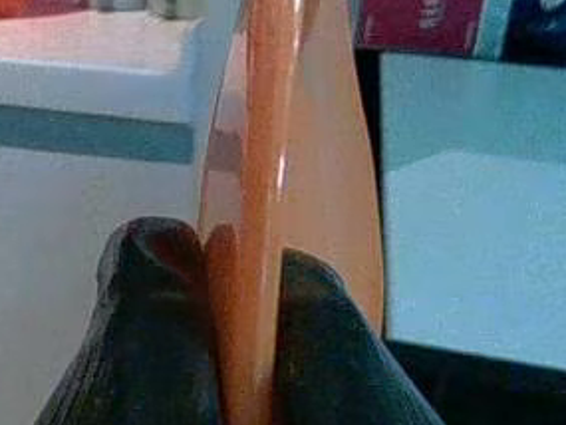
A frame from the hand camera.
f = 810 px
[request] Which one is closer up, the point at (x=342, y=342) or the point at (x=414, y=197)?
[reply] The point at (x=342, y=342)
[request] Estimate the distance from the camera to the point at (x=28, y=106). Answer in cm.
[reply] 57.1 centimetres
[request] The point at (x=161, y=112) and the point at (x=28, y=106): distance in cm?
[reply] 10.2 centimetres
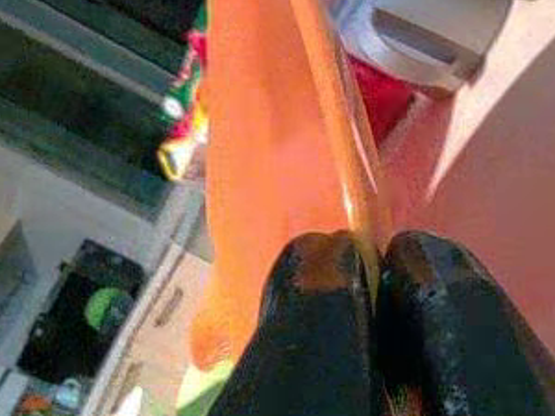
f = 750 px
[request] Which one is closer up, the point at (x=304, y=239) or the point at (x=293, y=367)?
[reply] The point at (x=293, y=367)
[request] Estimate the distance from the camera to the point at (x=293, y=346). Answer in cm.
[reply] 6.8 centimetres
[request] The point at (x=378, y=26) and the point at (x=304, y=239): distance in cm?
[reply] 31.0 centimetres
